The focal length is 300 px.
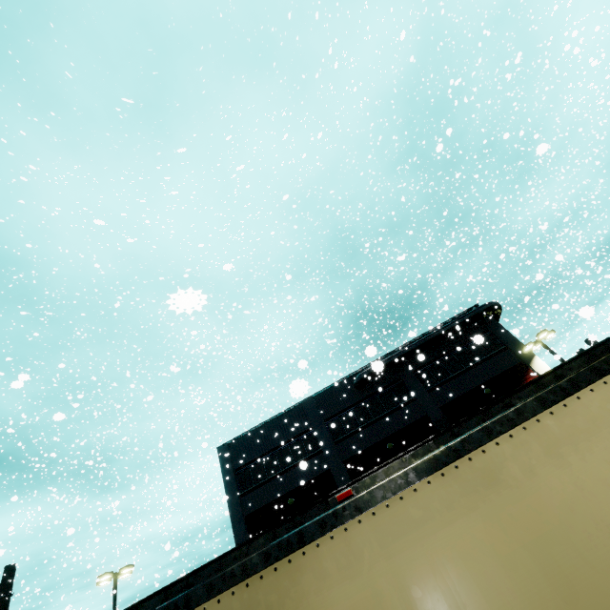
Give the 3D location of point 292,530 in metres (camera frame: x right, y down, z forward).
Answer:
(-0.10, 1.80, 2.43)

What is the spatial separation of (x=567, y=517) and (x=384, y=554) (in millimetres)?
1220

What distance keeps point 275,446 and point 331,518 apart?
23862mm

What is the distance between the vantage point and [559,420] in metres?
2.30

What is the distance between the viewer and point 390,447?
21.5m

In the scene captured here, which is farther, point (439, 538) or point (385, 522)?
point (385, 522)

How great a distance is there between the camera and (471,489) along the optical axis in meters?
2.22

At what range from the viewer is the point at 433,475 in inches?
92.0

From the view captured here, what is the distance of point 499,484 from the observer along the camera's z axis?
2184 millimetres

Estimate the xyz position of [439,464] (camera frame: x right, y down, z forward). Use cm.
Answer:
(104, 123, 235)

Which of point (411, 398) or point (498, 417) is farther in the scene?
point (411, 398)

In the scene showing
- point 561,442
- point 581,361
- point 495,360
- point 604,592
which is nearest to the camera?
point 604,592

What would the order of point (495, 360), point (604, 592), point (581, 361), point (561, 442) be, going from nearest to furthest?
point (604, 592) → point (561, 442) → point (581, 361) → point (495, 360)

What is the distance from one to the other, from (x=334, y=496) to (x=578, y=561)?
156 cm

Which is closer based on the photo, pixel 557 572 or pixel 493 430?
pixel 557 572

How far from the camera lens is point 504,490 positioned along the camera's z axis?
216cm

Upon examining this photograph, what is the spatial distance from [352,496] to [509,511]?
109cm

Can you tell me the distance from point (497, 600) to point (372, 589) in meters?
0.76

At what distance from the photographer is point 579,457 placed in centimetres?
214

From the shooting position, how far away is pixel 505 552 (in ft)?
6.48

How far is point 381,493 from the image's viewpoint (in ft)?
7.73

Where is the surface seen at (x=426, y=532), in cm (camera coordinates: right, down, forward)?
(86, 160, 215)

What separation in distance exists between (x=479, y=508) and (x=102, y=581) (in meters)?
29.9
